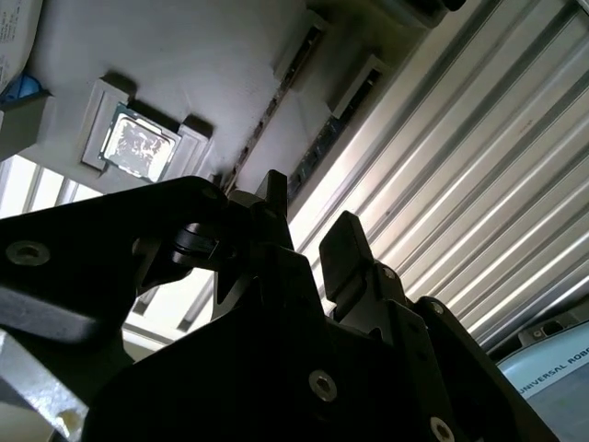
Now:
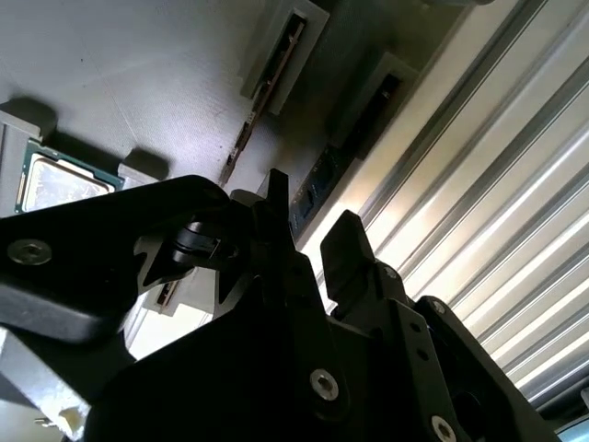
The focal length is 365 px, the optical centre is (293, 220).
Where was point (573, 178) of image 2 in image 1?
[507, 155]
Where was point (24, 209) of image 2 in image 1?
[105, 156]
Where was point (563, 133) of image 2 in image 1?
[498, 120]
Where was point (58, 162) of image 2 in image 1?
[137, 121]
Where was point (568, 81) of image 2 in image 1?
[499, 82]
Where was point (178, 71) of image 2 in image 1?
[227, 60]
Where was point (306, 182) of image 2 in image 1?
[312, 146]
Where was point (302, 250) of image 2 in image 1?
[305, 202]
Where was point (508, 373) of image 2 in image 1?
[463, 318]
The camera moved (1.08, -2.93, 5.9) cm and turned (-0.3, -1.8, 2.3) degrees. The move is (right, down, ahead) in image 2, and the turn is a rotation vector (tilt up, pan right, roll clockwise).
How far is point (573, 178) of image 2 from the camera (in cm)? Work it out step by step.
Match in image 1: (507, 155)
Lens distortion: small
Without the rotation = (507, 155) rotated by (0.3, 1.8, -2.3) degrees = (520, 143)
Shift in x = 520 − 573 = -53 px
Pixels from centre = 520 − 293 = 227 px
Depth = (focal length × move right − pixels from centre × move ahead) / shift = (365 × 1.08 − 227 × 5.9) / (-53) = (394.2 − 1339.3) / (-53) = -945.1 / (-53) = 17.8 cm
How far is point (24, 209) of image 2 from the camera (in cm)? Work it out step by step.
Match in image 1: (105, 156)
Lens distortion: small
Without the rotation = (105, 156) rotated by (0.3, 1.8, -2.3) degrees = (117, 162)
Shift in x = 117 − 24 = 93 px
Pixels from centre = 117 − 293 = -176 px
Depth = (focal length × move right − pixels from centre × move ahead) / shift = (365 × 1.08 − (-176) × 5.9) / 93 = (394.2 − (-1038.4)) / 93 = 1432.6 / 93 = 15.4 cm
